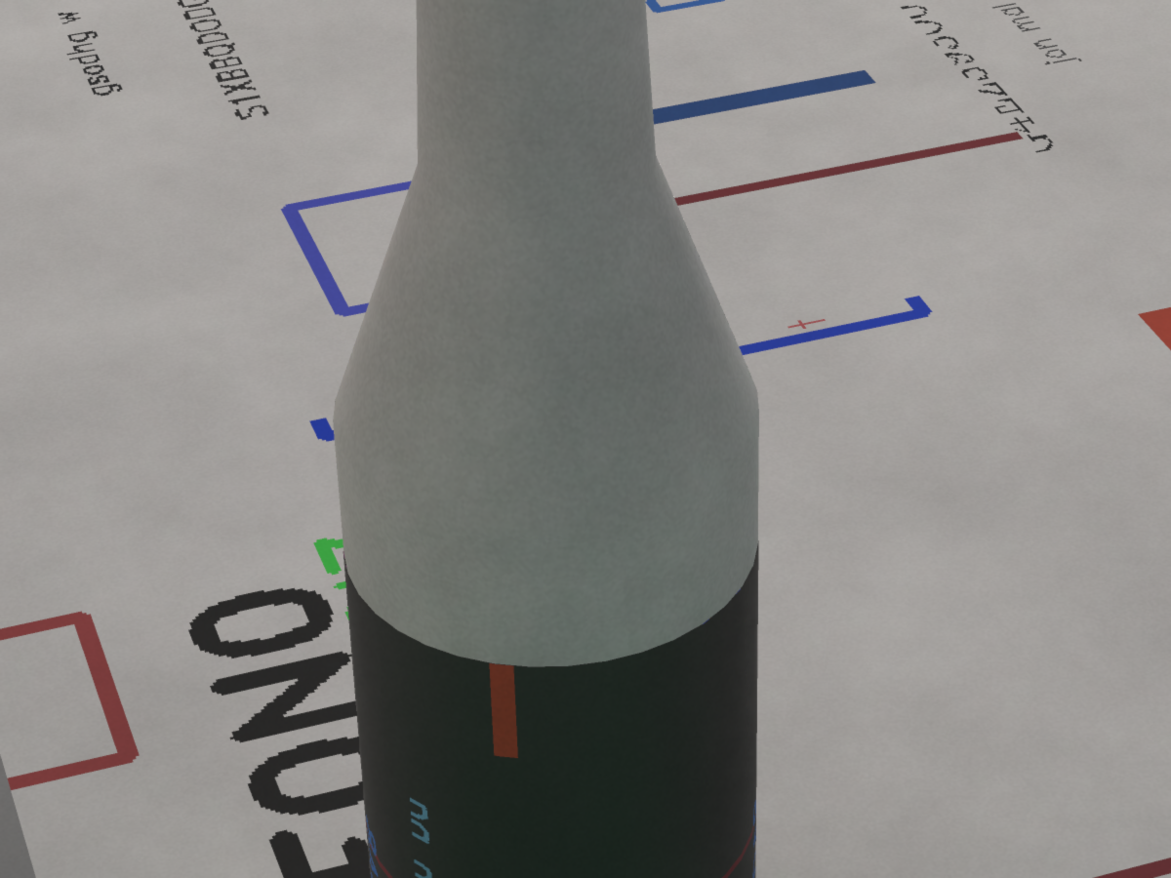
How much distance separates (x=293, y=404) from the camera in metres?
0.697

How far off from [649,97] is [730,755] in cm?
10.3

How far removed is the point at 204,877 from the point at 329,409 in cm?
15.0

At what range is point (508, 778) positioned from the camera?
448 mm

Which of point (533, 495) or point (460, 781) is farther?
point (460, 781)

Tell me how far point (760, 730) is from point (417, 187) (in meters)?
0.207

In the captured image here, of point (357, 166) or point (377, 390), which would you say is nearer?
point (377, 390)

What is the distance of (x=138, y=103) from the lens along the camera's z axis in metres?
0.812

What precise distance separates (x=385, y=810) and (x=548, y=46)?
0.420 feet

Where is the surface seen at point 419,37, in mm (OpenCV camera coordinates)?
(-21, -52, 410)

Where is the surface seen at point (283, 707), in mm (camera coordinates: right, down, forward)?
(-58, 52, 611)

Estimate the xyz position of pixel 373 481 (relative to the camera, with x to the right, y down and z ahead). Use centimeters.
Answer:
(-2.9, 0.6, 43.2)

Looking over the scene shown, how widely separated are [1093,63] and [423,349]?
0.432m

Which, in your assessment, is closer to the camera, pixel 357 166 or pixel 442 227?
pixel 442 227

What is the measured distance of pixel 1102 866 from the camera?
1.866 ft

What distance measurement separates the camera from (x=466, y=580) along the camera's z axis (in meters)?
0.430

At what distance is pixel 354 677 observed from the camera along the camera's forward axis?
46.9 centimetres

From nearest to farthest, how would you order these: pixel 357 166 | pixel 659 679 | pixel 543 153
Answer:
pixel 543 153 < pixel 659 679 < pixel 357 166

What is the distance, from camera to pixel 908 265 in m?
0.739

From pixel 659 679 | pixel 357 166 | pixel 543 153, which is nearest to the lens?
pixel 543 153

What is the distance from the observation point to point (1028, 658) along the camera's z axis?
2.027ft

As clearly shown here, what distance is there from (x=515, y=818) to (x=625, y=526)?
5.3cm

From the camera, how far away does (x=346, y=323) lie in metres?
0.724
